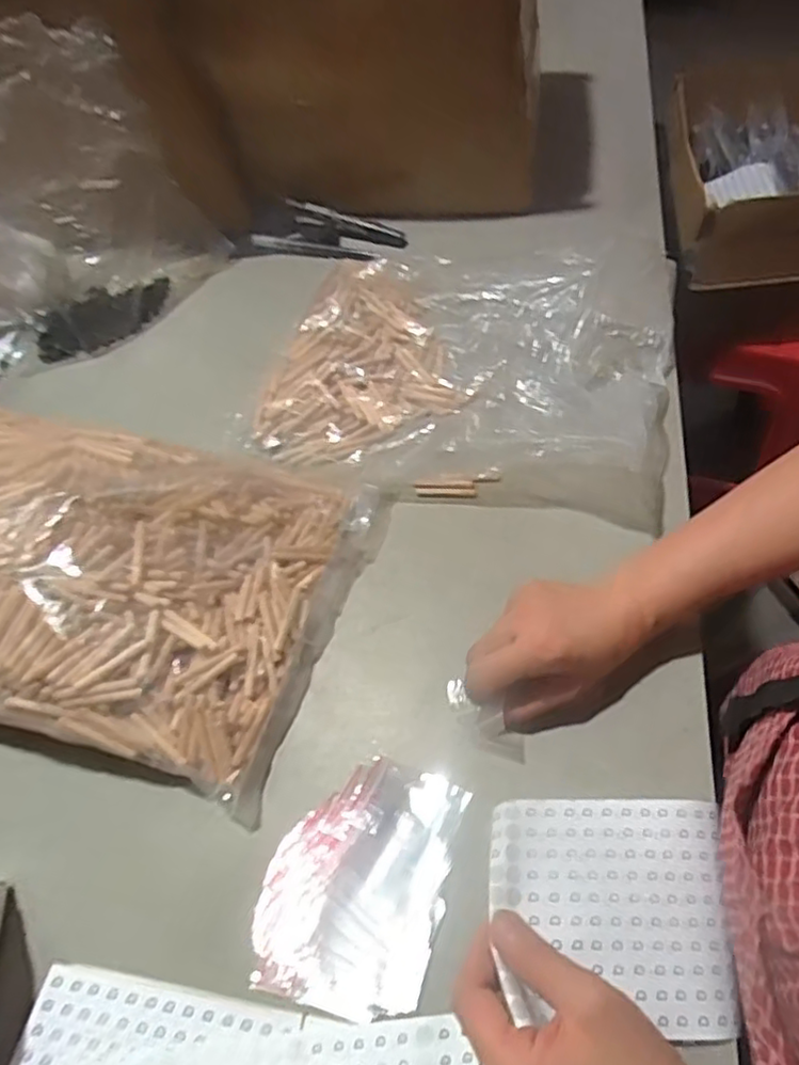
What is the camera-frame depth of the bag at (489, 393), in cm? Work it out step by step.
Edges: (264, 387), (668, 454)
Actual size across the line of sight ≈ 35.4 cm
Size in the image = √((668 − 264)² + (454 − 387)²) = 410 px
Focal length ≈ 680 px
Depth = focal length × actual size ÷ size in the image = 680 × 35.4 ÷ 410 = 58.7 cm
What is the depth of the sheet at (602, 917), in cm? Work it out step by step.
Edges: (488, 912), (724, 914)
Actual size across the line of sight ≈ 13.5 cm
Size in the image = √((724 − 488)² + (914 − 912)²) = 236 px
Depth = focal length × actual size ÷ size in the image = 680 × 13.5 ÷ 236 = 38.9 cm
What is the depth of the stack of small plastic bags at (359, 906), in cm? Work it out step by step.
Edges: (386, 761), (317, 1013)
Actual size across the line of sight ≈ 15.9 cm
Size in the image = √((386 − 317)² + (1013 − 761)²) = 261 px
Depth = focal length × actual size ÷ size in the image = 680 × 15.9 ÷ 261 = 41.4 cm
